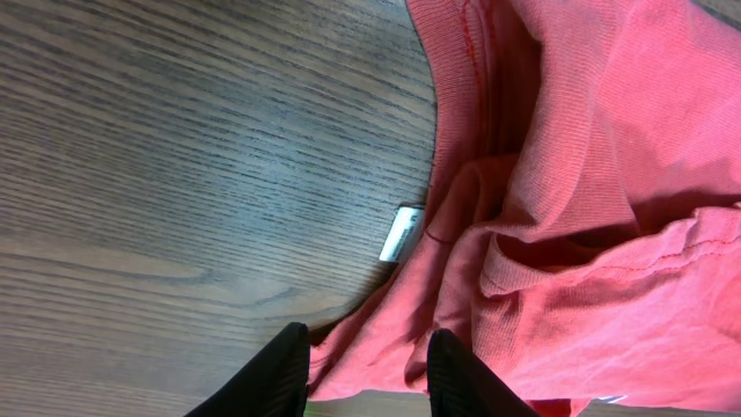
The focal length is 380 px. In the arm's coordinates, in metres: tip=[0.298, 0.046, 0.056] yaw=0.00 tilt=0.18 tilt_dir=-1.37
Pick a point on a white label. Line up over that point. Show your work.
White label: pixel (405, 231)
Going straight down, the gripper lands at: (363, 195)
Error right in the image ≈ 0.018 m
Error up in the image ≈ -0.019 m
Image right, in the arm's axes = (cos(yaw), sin(yaw)) = (cos(0.00), sin(0.00)) = (1.000, 0.000)
Image up, in the arm's axes = (-sin(yaw), cos(yaw)) = (0.000, 1.000)
Move = error right × image right + error up × image up = 0.018 × (1.000, 0.000) + (-0.019) × (0.000, 1.000) = (0.018, -0.019) m
Target = tip + move = (0.298, 0.046) + (0.018, -0.019) = (0.316, 0.027) m
Distance to move = √(0.018² + (-0.019)²) = 0.026 m
Lined up to begin with (within 0.02 m)? 0.026 ≥ 0.02, so no
